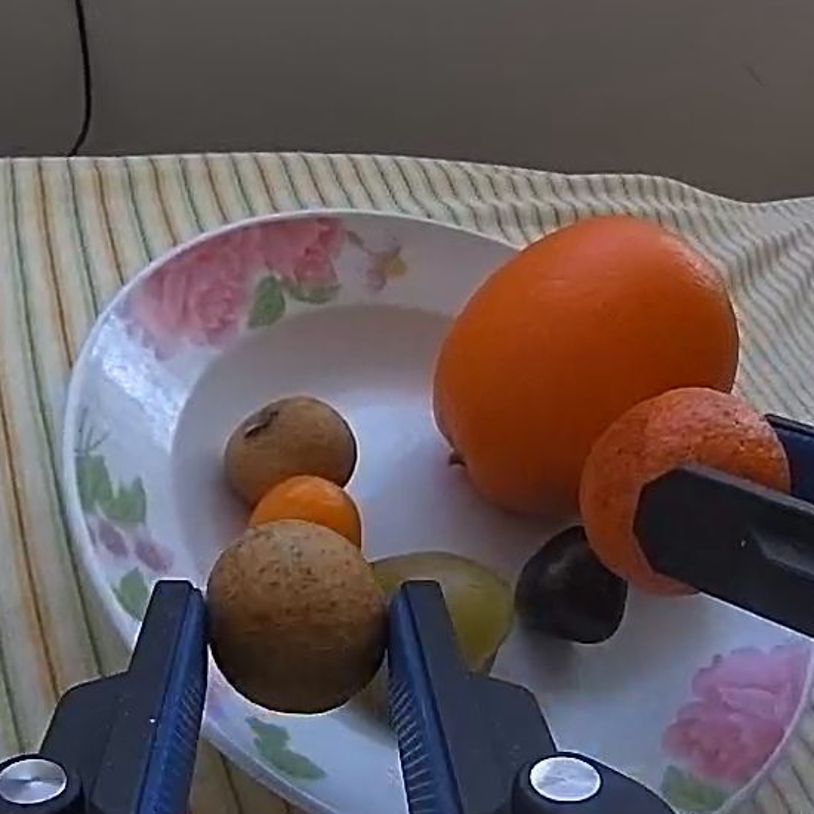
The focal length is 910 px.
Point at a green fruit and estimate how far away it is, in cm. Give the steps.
Pixel: (475, 595)
Endpoints: (405, 553), (504, 637)
Size in pixels = sqrt((504 - 405)^2 + (637 - 553)^2) = 130 px
Physical size: about 2.5 cm
Depth = focal length * physical size / size in pixels = 910 * 2.5 / 130 = 17.5 cm
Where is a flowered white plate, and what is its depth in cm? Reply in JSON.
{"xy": [335, 308], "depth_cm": 23.4}
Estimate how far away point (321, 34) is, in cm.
48.7
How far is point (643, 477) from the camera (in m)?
0.135
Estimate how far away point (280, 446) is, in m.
0.186
